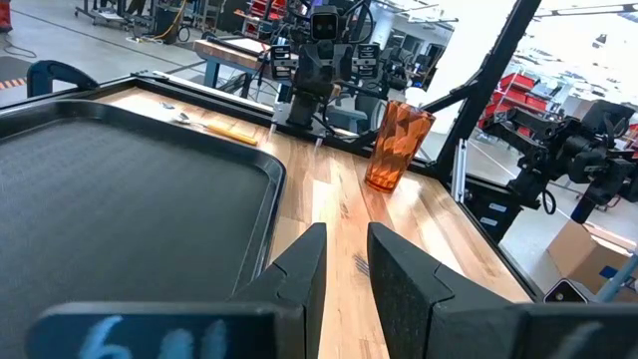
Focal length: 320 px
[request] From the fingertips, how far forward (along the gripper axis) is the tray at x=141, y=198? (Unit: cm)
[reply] 24.0
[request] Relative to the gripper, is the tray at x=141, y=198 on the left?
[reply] Yes.
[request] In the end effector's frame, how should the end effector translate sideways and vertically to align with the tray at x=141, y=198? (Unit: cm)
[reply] left: 21.6 and down: 8.7
